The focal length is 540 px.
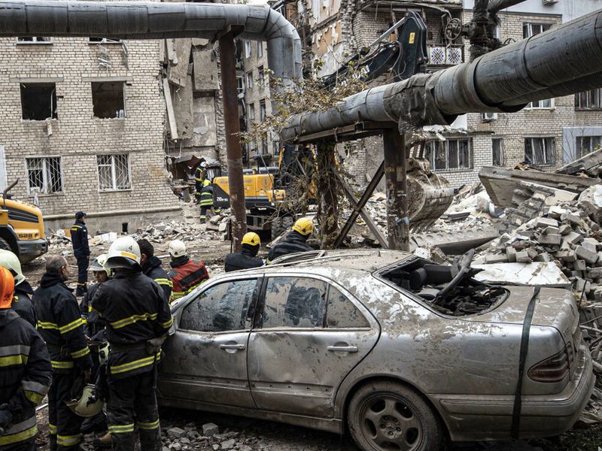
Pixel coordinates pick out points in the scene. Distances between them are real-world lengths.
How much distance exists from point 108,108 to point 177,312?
927 inches

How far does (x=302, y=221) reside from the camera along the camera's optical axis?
7.50 m

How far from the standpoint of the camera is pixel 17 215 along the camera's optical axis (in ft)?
42.2

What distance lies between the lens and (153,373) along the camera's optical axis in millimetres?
4203

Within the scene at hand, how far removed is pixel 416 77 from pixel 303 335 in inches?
148

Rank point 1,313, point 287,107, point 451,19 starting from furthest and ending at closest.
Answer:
point 451,19 → point 287,107 → point 1,313

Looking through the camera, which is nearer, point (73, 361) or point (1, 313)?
point (1, 313)

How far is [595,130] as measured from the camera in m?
32.3

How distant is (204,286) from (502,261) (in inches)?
200

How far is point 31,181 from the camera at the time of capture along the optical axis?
2006 centimetres

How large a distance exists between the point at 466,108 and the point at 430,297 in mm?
2198

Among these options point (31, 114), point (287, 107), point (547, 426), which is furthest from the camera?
point (31, 114)

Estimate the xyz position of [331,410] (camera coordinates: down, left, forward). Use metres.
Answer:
(1.44, -0.21, 4.28)

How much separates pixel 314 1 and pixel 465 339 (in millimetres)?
29565

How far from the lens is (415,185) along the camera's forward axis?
39.0 feet

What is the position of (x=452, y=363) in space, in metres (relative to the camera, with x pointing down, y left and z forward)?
(0.94, -0.99, 3.92)

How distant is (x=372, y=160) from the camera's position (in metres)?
27.5

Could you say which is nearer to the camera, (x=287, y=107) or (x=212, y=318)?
(x=212, y=318)

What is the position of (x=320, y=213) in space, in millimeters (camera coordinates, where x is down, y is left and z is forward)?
(-237, -297, 10556)

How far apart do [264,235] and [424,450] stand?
40.8ft

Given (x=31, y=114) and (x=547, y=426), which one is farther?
(x=31, y=114)

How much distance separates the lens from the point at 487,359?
152 inches

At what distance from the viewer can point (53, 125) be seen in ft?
66.5
